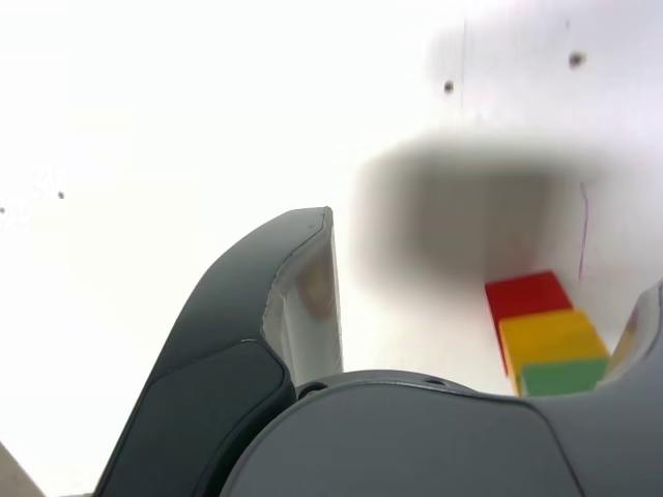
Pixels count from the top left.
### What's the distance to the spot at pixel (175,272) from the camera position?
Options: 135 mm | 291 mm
291 mm

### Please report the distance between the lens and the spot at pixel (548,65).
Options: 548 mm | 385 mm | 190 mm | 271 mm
190 mm

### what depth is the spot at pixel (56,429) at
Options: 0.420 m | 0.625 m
0.420 m

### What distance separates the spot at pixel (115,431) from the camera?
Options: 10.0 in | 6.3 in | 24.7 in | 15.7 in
15.7 in

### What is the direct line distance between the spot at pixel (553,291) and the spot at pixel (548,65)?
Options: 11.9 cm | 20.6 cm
11.9 cm

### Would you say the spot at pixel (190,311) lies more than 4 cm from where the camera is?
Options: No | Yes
Yes

